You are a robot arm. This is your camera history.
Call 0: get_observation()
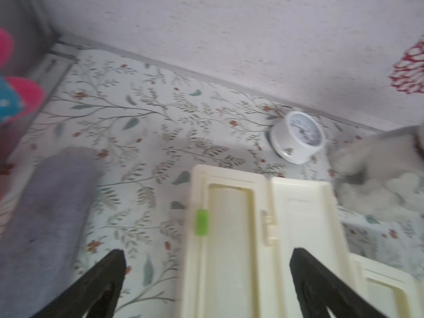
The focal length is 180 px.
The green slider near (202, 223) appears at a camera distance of 165 millimetres.
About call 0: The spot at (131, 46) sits 356 millimetres from the camera.
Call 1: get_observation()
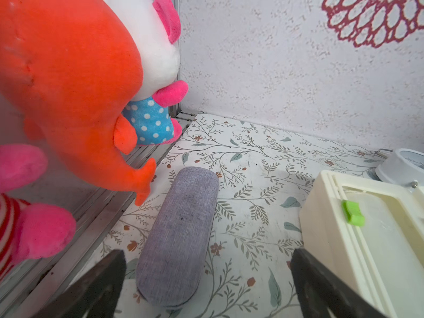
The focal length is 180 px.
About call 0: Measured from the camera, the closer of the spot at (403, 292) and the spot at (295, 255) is the spot at (295, 255).
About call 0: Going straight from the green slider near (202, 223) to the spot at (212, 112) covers 225 millimetres.
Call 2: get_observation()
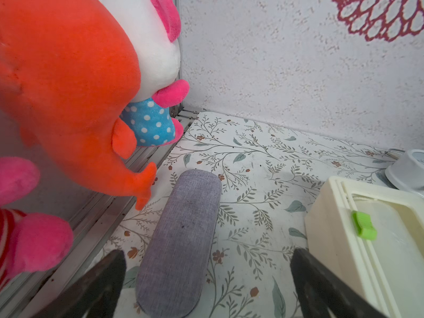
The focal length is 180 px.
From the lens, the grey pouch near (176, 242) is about 176 millimetres away.
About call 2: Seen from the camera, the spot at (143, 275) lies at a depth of 159 millimetres.
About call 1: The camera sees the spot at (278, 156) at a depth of 346 millimetres.
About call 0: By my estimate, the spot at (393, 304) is 197 millimetres from the camera.
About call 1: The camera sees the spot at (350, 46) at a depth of 321 millimetres.
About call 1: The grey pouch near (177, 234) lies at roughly 181 millimetres from the camera.
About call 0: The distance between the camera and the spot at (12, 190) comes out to 215 millimetres.
